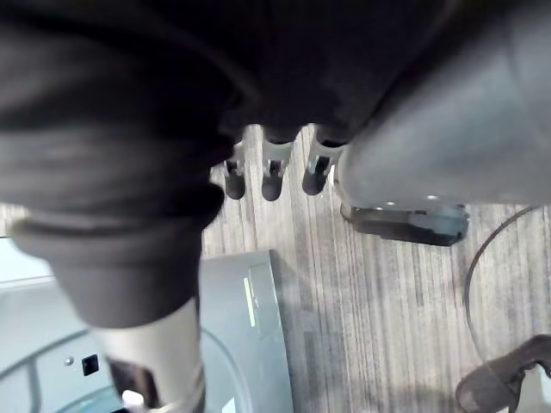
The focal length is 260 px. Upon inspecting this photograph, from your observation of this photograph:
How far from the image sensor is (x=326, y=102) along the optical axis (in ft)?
0.283

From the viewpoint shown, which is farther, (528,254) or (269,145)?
(528,254)

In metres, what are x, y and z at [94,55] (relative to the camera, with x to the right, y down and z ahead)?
(-0.026, -0.024, 0.039)

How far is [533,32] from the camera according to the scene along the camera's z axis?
0.061m

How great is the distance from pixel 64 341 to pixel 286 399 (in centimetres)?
48.6

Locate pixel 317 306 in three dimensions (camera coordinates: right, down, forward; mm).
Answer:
(108, 198, 572)

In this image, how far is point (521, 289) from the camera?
1.362 feet

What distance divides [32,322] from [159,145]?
0.839 ft

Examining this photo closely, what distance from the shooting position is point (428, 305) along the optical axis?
477mm

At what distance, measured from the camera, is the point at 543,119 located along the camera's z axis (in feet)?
0.234

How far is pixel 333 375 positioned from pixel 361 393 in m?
0.061

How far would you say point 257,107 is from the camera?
0.245 ft

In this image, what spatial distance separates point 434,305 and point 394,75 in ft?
1.677

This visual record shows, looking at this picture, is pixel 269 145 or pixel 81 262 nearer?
pixel 81 262

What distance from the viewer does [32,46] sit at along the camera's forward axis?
3.7 centimetres

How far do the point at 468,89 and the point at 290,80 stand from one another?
0.185ft

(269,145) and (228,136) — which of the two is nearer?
(228,136)

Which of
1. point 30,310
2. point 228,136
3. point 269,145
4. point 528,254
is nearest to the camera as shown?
point 228,136

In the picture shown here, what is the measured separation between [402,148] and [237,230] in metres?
0.556

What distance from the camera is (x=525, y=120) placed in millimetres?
74

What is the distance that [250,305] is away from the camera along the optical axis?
486 mm

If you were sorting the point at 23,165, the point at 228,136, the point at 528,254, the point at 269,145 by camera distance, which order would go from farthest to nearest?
the point at 528,254 → the point at 269,145 → the point at 228,136 → the point at 23,165

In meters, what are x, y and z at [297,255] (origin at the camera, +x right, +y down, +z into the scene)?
(0.066, 0.087, 0.585)
